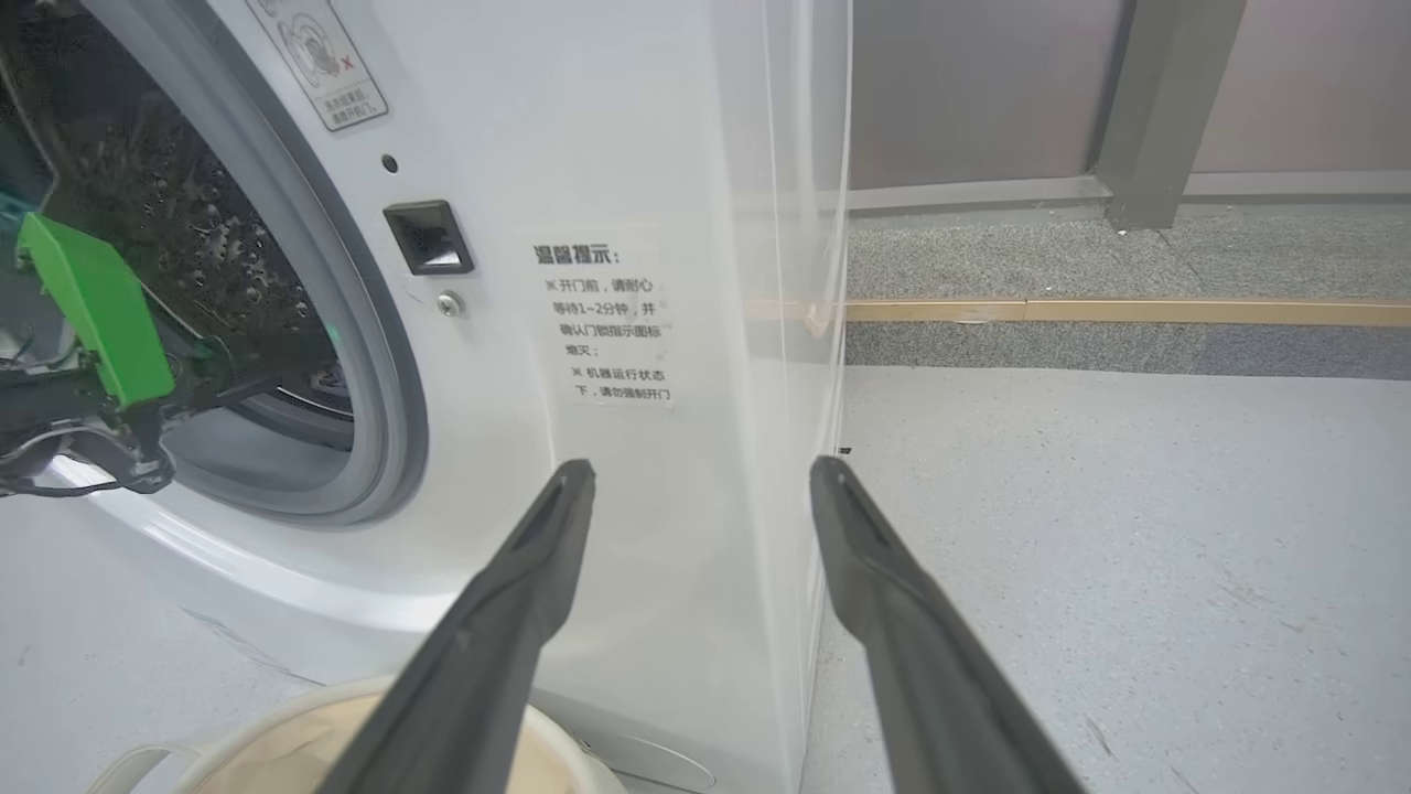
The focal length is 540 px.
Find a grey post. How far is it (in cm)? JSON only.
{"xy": [1169, 109], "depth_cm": 78.0}
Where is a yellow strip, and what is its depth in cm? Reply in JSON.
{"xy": [1102, 310], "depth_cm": 75.0}
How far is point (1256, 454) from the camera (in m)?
0.653
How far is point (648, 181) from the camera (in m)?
0.119
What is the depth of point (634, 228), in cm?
12.7
